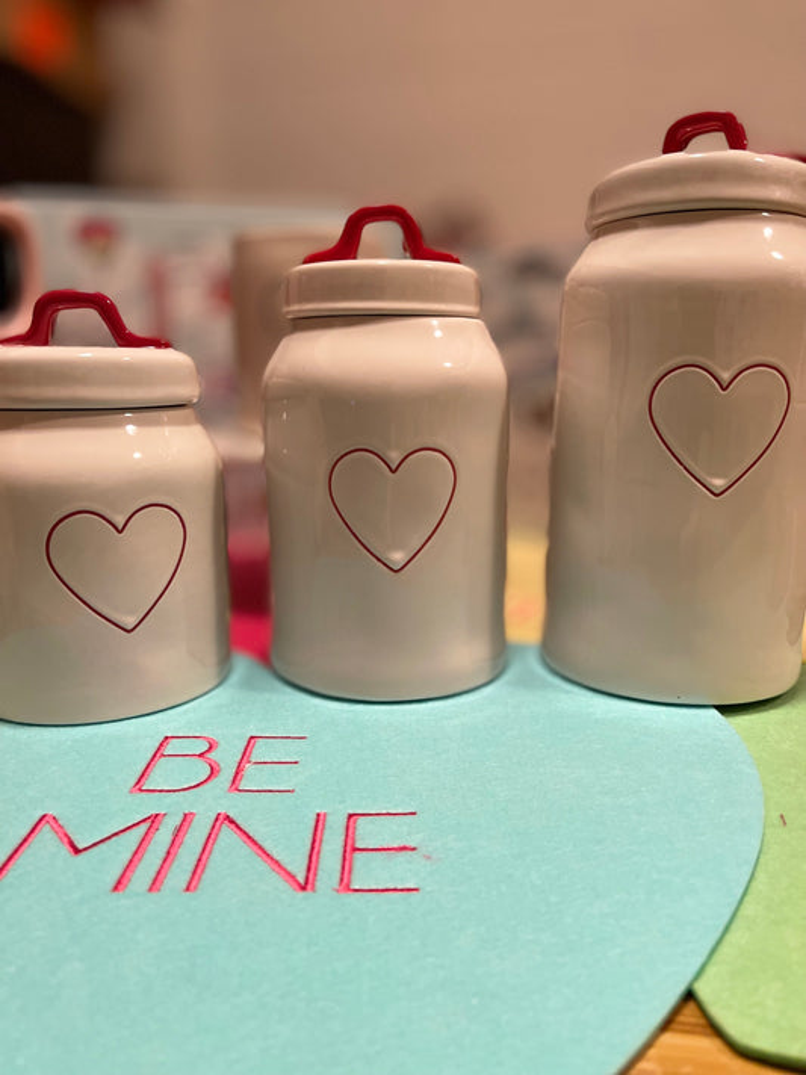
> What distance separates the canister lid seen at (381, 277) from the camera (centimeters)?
47.7 cm
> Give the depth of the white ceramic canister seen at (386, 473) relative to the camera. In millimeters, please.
486 mm
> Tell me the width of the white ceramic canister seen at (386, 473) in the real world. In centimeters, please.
10.3 cm
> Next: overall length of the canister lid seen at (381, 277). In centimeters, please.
8.1 cm
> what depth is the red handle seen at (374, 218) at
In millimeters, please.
494 mm
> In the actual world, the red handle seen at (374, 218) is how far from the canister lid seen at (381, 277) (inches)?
1.3 in
